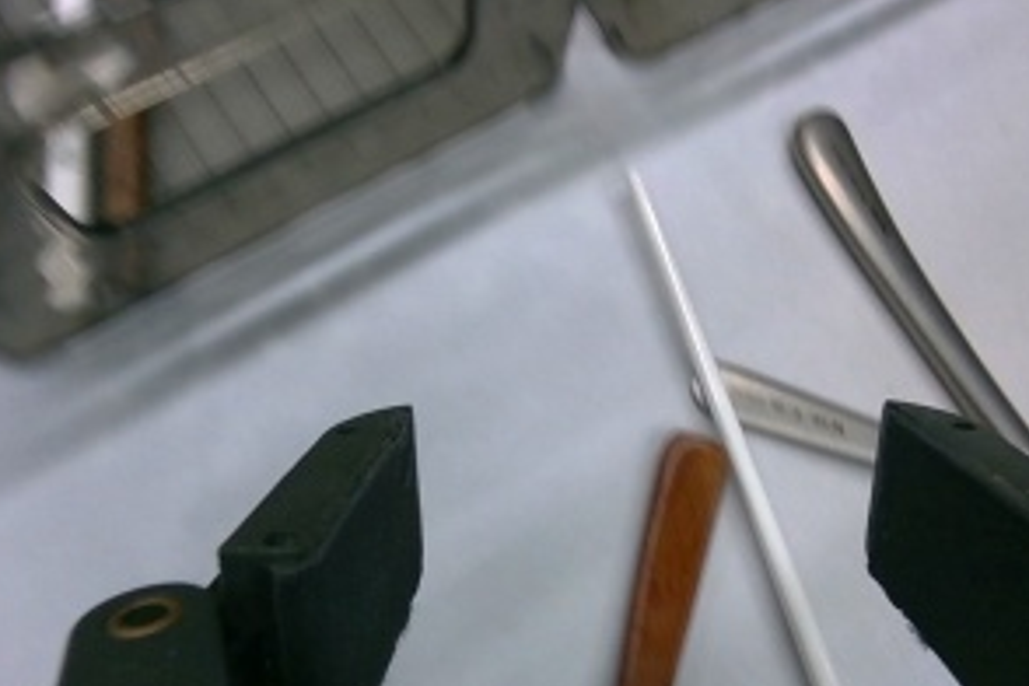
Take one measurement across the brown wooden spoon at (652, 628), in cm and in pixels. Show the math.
Real size ≈ 1.3 cm
Endpoints: (629, 622), (684, 636)
Size in pixels = √((684 - 629)² + (636 - 622)²) = 57 px
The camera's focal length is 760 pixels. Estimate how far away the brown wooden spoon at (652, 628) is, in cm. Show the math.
Depth = focal length × real size / size in pixels = 760 × 1.3 / 57 = 17.3 cm
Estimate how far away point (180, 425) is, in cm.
16.5
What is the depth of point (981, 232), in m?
0.213
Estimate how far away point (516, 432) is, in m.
0.178
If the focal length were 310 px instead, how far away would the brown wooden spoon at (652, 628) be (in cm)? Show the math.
Depth = focal length × real size / size in pixels = 310 × 1.3 / 57 = 7.1 cm
